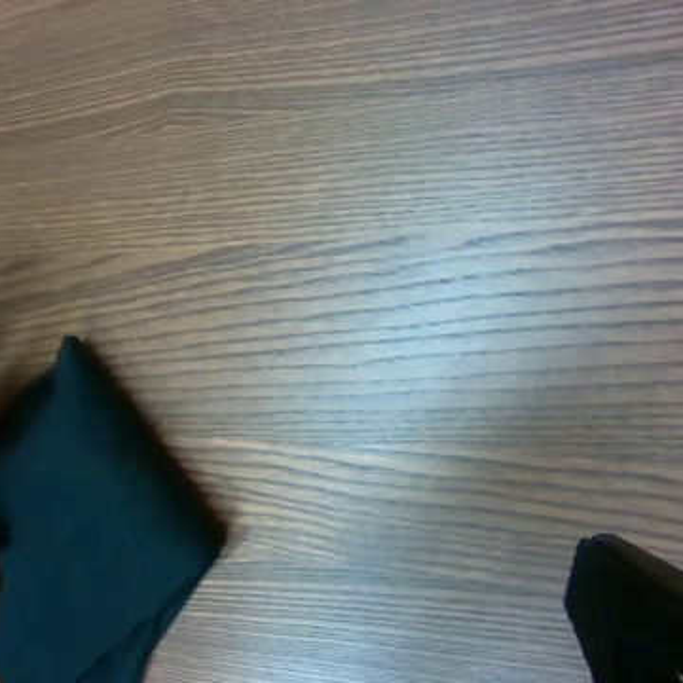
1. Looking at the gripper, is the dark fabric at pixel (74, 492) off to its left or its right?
Left
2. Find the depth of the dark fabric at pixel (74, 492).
15.3 inches
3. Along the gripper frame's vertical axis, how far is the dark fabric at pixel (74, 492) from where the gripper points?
7.0 inches down
